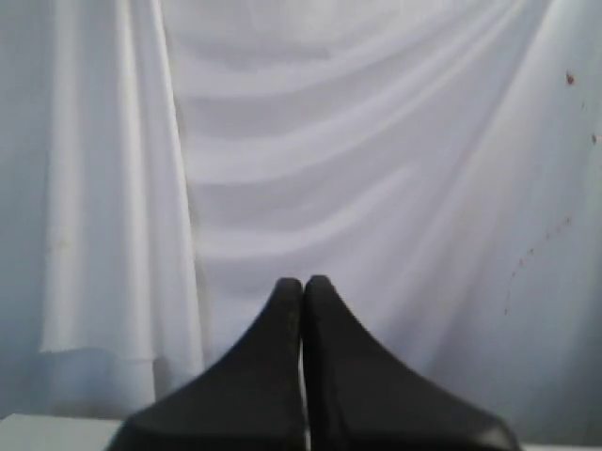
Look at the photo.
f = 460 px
[request] I want to know how far pixel (309, 119) is from the camera.
[reply] around 87.2cm
[request] I want to know how far pixel (171, 63) is from the camera.
[reply] around 85.0cm
[request] I want to know how far pixel (269, 211) is from the camera.
[reply] around 89.3cm
[request] I want to know how far pixel (141, 26) is from the camera.
[reply] around 81.8cm
[request] I want to know how far pixel (310, 213) is from the camera.
[reply] around 89.3cm
[request] I want to know how far pixel (343, 21) is from the camera.
[reply] around 83.7cm
[request] From this vantage point, how far off is pixel (97, 377)?
[reply] around 89.3cm
